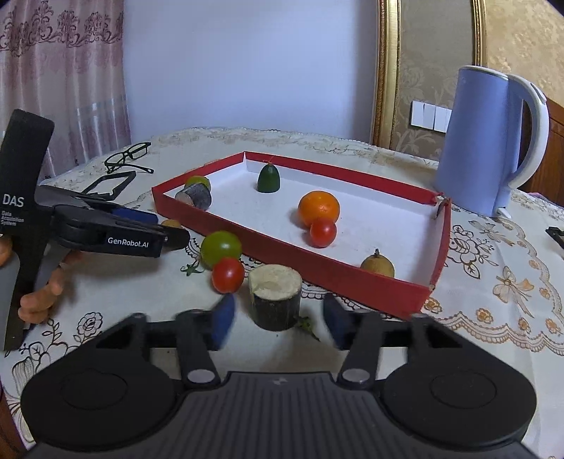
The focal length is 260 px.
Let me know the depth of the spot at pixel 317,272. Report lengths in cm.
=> About 19.4 cm.
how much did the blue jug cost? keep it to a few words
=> can't tell from the photo
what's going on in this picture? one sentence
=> a black gripper reaches over a table with a patterned cloth, where small round red, green and orange things sit in and around a red tray with a white inside, with a blue jug to the right and another black device held at the left.
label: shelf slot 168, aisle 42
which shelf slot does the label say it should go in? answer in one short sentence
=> it should go in shelf slot 168.
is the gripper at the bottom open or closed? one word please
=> open
